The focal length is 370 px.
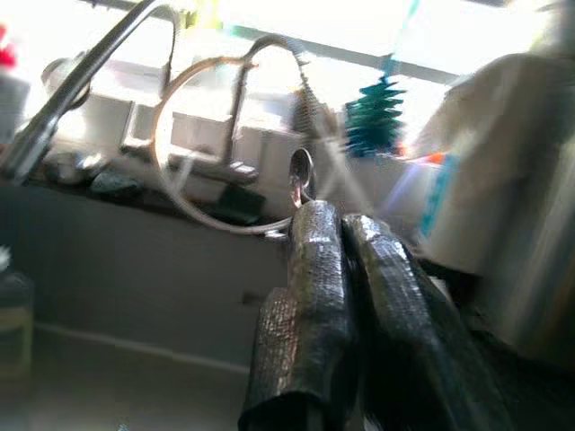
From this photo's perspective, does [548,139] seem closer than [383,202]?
Yes

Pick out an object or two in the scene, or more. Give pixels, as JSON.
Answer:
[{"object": "spoon", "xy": [300, 171]}]

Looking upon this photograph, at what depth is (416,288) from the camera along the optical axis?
2.51 inches

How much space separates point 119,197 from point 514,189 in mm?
473

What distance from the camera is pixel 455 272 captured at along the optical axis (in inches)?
16.40

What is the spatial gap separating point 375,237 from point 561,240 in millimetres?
282

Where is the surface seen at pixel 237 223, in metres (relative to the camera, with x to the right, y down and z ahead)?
(-0.068, 0.015, 0.485)

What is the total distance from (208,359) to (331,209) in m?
0.525

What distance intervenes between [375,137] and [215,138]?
23.7 centimetres

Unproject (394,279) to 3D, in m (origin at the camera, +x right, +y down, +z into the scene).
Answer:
(0.019, 0.012, 0.064)

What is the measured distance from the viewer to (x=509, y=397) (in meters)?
0.262

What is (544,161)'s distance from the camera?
1.095 ft

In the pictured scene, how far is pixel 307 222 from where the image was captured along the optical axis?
0.269ft

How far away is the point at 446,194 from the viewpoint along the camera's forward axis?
1.372 ft

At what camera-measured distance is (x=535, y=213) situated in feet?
1.047

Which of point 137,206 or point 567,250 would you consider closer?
point 567,250

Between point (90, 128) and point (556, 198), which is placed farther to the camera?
point (90, 128)

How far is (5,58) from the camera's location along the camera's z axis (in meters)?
0.464
